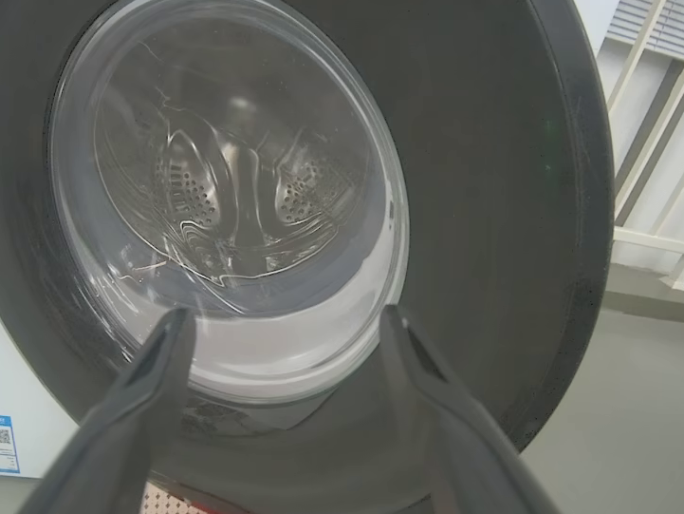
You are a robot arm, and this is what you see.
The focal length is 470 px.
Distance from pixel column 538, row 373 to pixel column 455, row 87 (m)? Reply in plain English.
Just about 0.146 metres.
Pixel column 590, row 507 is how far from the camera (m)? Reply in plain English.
Roughly 0.804 metres.
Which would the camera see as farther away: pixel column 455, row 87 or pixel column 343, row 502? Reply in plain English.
My answer is pixel column 343, row 502.
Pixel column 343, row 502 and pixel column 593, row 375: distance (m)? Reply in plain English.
Best guess: 1.089 metres.
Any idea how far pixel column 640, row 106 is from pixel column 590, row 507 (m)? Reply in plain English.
I get 1.219 metres.
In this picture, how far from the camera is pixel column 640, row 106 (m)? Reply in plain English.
Close to 1.505 metres.
